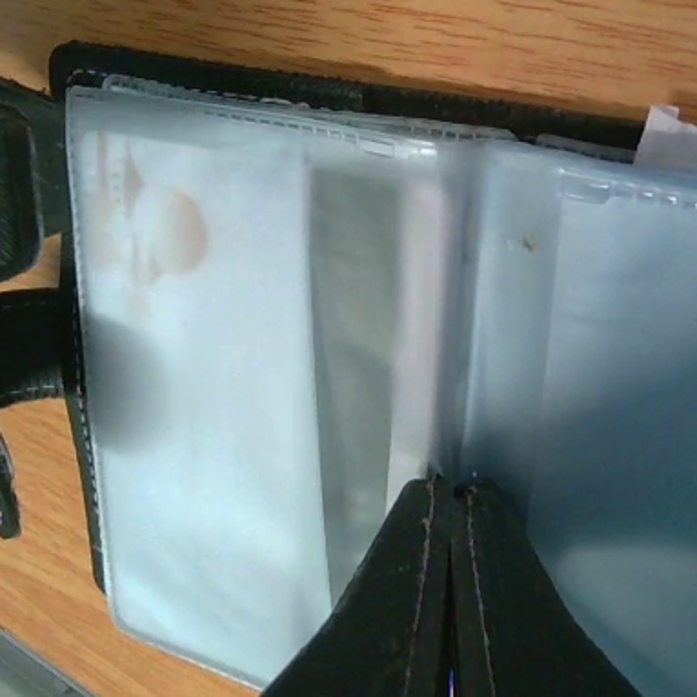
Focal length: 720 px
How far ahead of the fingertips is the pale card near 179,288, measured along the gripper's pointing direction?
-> 0.016 m
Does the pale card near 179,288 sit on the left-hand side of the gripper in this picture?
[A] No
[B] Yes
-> B
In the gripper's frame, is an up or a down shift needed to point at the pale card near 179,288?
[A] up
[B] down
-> A
